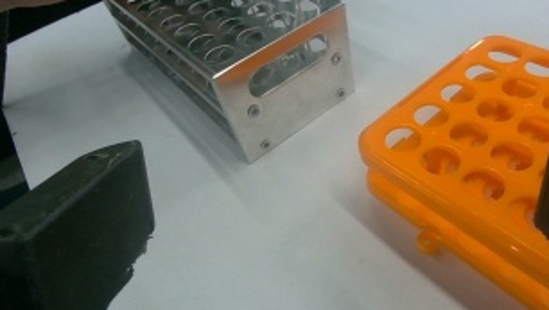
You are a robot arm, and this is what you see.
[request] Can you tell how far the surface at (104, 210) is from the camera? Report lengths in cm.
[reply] 7.4 cm.
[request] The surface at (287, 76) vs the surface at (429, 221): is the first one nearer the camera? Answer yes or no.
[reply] No.
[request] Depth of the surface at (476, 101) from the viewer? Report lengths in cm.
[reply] 19.2 cm.
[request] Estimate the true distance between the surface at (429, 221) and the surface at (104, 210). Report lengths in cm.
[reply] 15.2 cm.
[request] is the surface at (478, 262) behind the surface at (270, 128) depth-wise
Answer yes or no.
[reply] No.
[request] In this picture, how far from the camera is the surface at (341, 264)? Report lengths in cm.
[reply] 20.5 cm.
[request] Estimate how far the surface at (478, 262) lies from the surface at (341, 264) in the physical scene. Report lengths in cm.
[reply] 6.9 cm.
